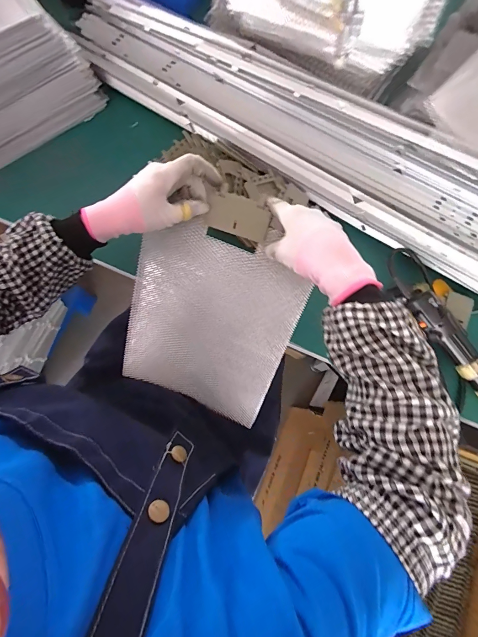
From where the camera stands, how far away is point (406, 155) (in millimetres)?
504

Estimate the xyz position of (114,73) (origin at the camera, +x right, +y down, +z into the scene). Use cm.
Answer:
(-22.3, -43.7, 57.9)

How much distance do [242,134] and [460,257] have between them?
39.8cm

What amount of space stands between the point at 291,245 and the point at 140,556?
0.298 m

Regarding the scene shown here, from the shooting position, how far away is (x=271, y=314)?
478 mm

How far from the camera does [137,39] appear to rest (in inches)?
23.23

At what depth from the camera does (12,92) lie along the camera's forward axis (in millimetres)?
504

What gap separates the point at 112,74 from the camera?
0.579m

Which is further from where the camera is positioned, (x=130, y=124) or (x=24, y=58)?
(x=130, y=124)

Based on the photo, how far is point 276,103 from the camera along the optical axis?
0.547 meters

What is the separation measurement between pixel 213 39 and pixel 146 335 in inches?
19.97

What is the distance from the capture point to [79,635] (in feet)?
0.520

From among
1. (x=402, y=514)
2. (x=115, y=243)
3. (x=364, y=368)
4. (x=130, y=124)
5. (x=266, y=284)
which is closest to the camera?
(x=402, y=514)

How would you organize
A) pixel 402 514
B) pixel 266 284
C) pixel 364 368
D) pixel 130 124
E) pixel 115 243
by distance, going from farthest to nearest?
pixel 130 124, pixel 115 243, pixel 266 284, pixel 364 368, pixel 402 514

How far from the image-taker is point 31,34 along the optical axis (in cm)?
46.4

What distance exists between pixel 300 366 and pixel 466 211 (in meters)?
0.820

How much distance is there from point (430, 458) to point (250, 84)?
59.7 cm

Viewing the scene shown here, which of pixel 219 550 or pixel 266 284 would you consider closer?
pixel 219 550

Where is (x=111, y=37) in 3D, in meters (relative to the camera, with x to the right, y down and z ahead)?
(-0.239, -0.526, 0.607)

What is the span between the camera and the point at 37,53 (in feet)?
1.605

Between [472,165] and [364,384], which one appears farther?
[472,165]

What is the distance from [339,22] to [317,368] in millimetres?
1061

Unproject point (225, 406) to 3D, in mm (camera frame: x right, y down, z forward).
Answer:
(-22, 152, 557)
